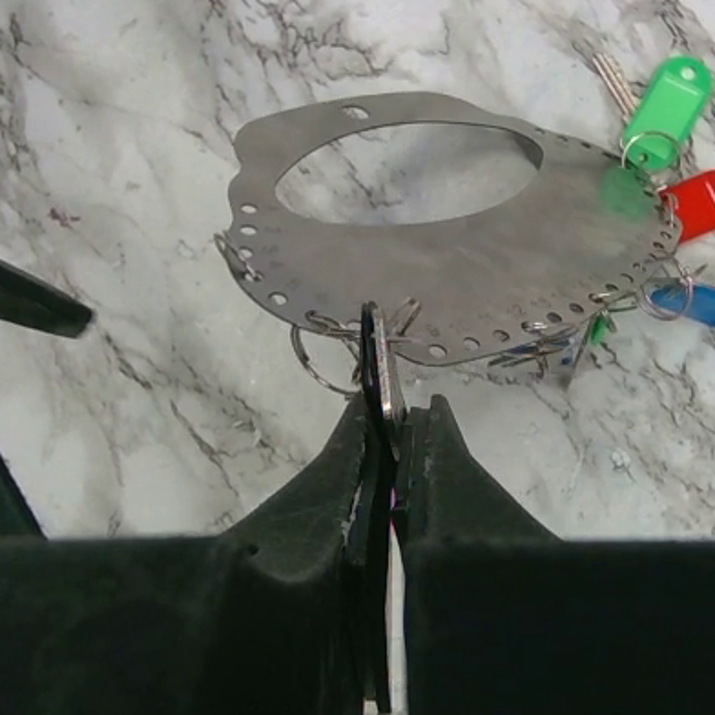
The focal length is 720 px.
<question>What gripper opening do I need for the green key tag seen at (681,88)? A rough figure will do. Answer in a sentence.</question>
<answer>The green key tag seen at (681,88) measures 2 cm across.</answer>
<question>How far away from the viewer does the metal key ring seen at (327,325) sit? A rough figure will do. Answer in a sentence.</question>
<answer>Relative to the camera, the metal key ring seen at (327,325) sits at a depth of 16 cm.</answer>
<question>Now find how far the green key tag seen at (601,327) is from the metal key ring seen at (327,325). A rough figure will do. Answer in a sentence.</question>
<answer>The green key tag seen at (601,327) lies at a distance from the metal key ring seen at (327,325) of about 14 cm.</answer>
